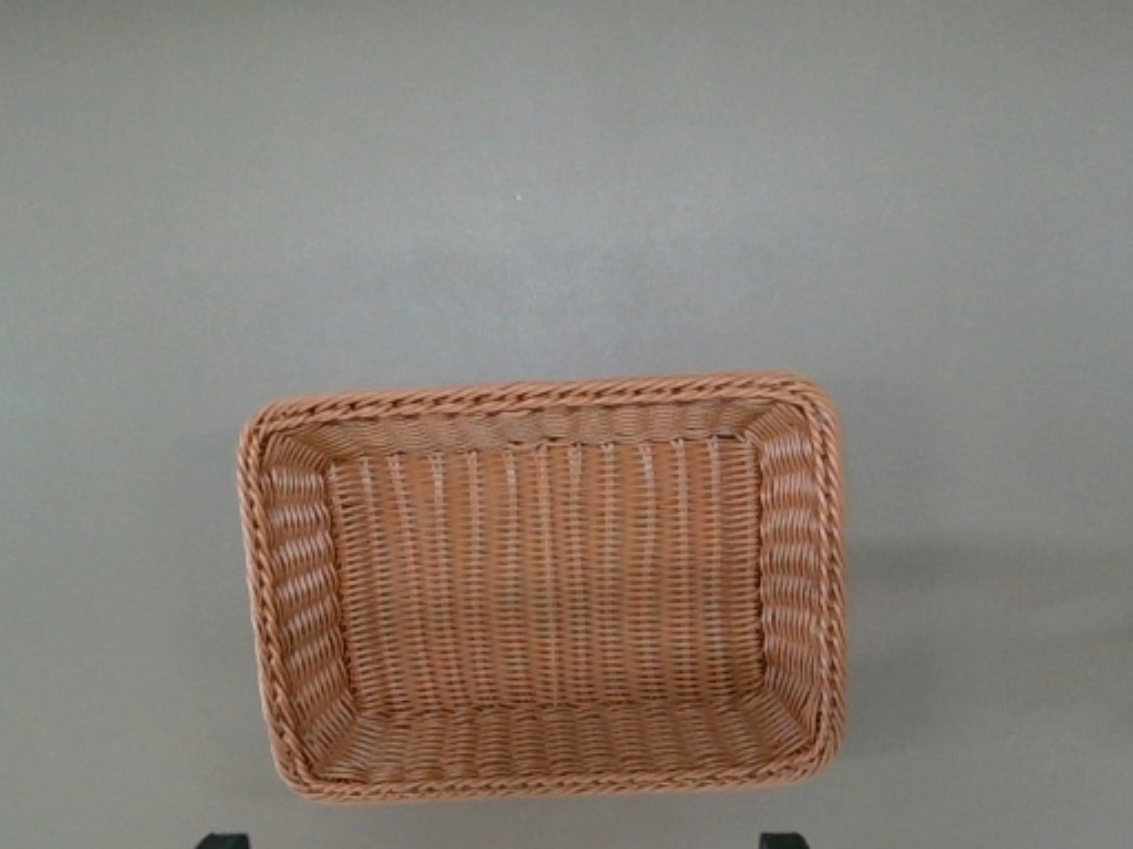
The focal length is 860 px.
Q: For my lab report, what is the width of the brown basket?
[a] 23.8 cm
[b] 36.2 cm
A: [a]
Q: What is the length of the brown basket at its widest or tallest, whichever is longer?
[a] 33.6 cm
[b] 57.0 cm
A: [a]
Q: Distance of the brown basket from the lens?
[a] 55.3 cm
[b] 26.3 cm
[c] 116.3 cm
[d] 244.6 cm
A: [a]
